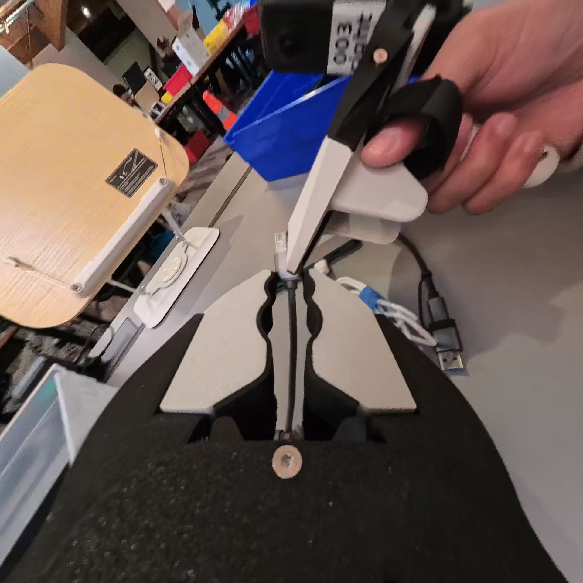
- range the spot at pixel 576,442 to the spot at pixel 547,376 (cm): 3.2
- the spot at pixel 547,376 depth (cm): 13.7
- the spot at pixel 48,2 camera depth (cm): 486.5
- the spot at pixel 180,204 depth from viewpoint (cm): 214.1
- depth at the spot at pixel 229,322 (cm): 9.0
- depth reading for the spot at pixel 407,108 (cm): 10.6
